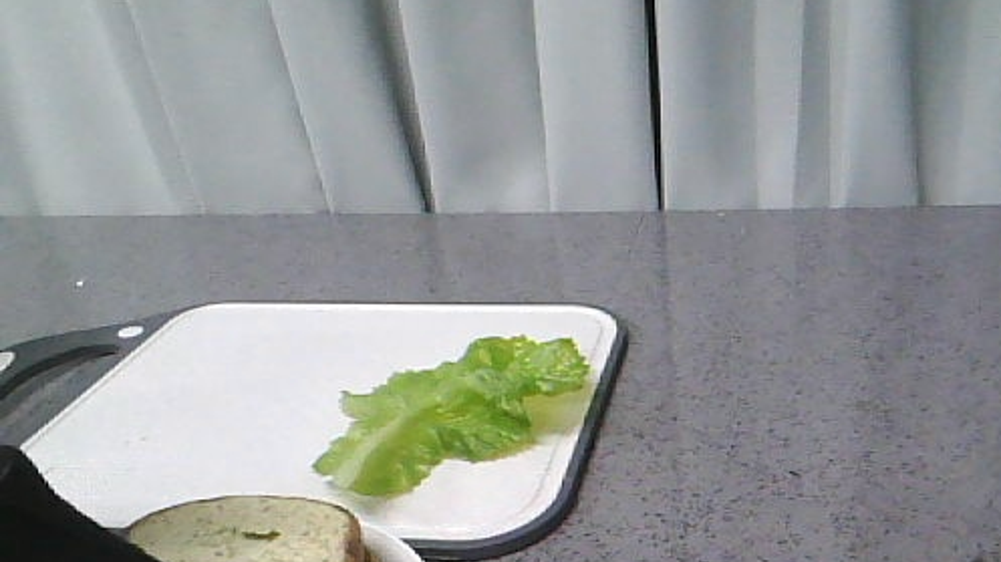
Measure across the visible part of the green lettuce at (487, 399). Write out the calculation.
Real span ≈ 14.9 cm
Edges: (316, 468), (585, 361)
Span in pixels = √((585 − 316)² + (468 − 361)²) = 289 px
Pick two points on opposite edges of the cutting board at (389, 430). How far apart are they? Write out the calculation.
Real span ≈ 30.9 cm
Edges: (42, 428), (596, 432)
Span in pixels = √((596 − 42)² + (432 − 428)²) = 554 px
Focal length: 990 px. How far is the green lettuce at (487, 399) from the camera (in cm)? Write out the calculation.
Depth = focal length × real span / span in pixels = 990 × 14.9 / 289 = 51.0 cm
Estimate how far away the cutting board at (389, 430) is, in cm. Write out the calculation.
Depth = focal length × real span / span in pixels = 990 × 30.9 / 554 = 55.2 cm
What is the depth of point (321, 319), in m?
0.65
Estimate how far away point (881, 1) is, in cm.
68.7
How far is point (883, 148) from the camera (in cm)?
74.9
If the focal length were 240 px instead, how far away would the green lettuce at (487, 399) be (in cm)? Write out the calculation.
Depth = focal length × real span / span in pixels = 240 × 14.9 / 289 = 12.4 cm
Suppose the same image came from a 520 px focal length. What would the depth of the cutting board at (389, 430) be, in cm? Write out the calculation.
Depth = focal length × real span / span in pixels = 520 × 30.9 / 554 = 29.0 cm
